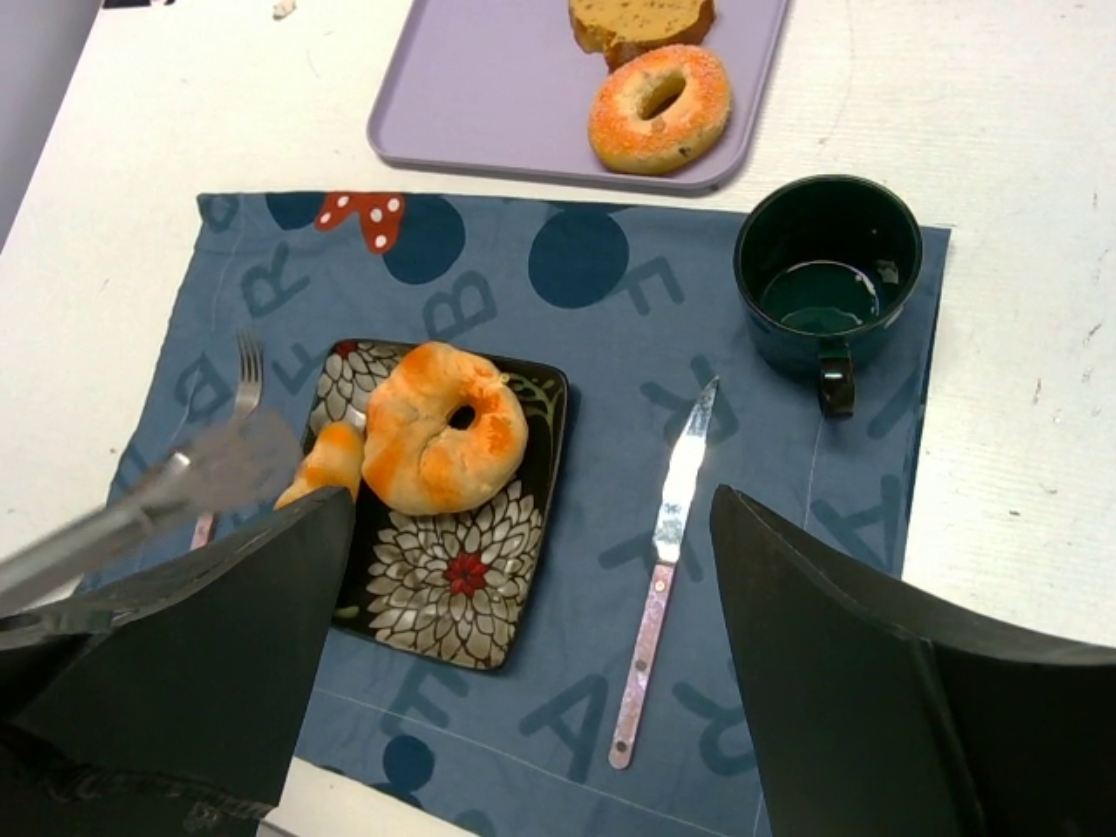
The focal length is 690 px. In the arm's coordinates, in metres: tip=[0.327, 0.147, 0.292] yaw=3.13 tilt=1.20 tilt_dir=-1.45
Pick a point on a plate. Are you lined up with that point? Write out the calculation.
Plate: at (436, 585)
Going straight down, the gripper lands at: (698, 587)
Offset right in the picture ~ -0.166 m
Offset up in the picture ~ 0.002 m
Picture right, in the arm's axes = (cos(yaw), sin(yaw)) = (cos(3.13), sin(3.13)) = (-1.000, 0.012)
Picture up, in the arm's axes = (-sin(yaw), cos(yaw)) = (-0.012, -1.000)
Move = offset right * picture right + offset up * picture up = -0.166 * (-1.000, 0.012) + 0.002 * (-0.012, -1.000) = (0.166, -0.004) m
New position = tip + move = (0.327, 0.147) + (0.166, -0.004) = (0.493, 0.143) m
Distance to move = sqrt(0.166**2 + (-0.004)**2) = 0.166 m
Lined up (within 0.02 m)? 0.166 >= 0.02, so no
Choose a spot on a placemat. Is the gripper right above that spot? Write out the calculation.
Placemat: at (618, 295)
Going straight down, the gripper lands at: (698, 587)
Offset right in the picture ~ -0.043 m
Offset up in the picture ~ 0.190 m
Picture right, in the arm's axes = (cos(yaw), sin(yaw)) = (cos(3.13), sin(3.13)) = (-1.000, 0.012)
Picture up, in the arm's axes = (-sin(yaw), cos(yaw)) = (-0.012, -1.000)
Move = offset right * picture right + offset up * picture up = -0.043 * (-1.000, 0.012) + 0.190 * (-0.012, -1.000) = (0.041, -0.191) m
New position = tip + move = (0.327, 0.147) + (0.041, -0.191) = (0.368, -0.044) m
Distance to move = sqrt(0.041**2 + (-0.191)**2) = 0.195 m
Lined up (within 0.02 m)? 0.195 >= 0.02, so no
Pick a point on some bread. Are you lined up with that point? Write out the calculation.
Bread: at (621, 30)
Going straight down, the gripper lands at: (698, 587)
Offset right in the picture ~ -0.030 m
Offset up in the picture ~ 0.381 m
Picture right, in the arm's axes = (cos(yaw), sin(yaw)) = (cos(3.13), sin(3.13)) = (-1.000, 0.012)
Picture up, in the arm's axes = (-sin(yaw), cos(yaw)) = (-0.012, -1.000)
Move = offset right * picture right + offset up * picture up = -0.030 * (-1.000, 0.012) + 0.381 * (-0.012, -1.000) = (0.025, -0.381) m
New position = tip + move = (0.327, 0.147) + (0.025, -0.381) = (0.352, -0.234) m
Distance to move = sqrt(0.025**2 + (-0.381)**2) = 0.382 m
Lined up (within 0.02 m)? 0.382 >= 0.02, so no
